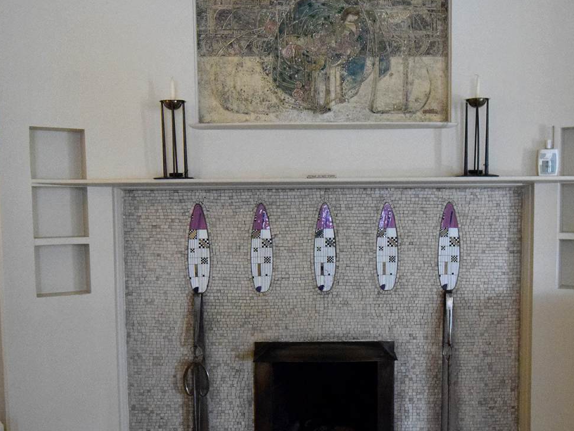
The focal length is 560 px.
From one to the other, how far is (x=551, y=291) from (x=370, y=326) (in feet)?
2.76

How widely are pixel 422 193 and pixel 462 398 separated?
994 millimetres

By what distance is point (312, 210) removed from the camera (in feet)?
8.59

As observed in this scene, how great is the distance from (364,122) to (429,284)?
2.67ft

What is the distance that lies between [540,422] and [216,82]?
2148 mm

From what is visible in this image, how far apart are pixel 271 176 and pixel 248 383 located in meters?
0.99

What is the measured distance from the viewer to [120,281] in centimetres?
260

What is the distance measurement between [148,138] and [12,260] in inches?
30.4

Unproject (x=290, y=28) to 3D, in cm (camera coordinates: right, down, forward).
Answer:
(2, -83, 255)

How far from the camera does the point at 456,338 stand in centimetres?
258

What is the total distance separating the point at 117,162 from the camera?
8.29 feet

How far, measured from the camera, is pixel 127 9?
2.53m

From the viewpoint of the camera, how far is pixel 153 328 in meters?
2.65

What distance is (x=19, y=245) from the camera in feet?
7.88

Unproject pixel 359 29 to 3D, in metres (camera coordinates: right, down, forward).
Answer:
(0.33, -0.83, 2.54)

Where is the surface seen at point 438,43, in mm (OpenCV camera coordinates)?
(682, -766, 2523)

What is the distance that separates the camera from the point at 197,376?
259 cm

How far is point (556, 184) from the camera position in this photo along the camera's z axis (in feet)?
8.13
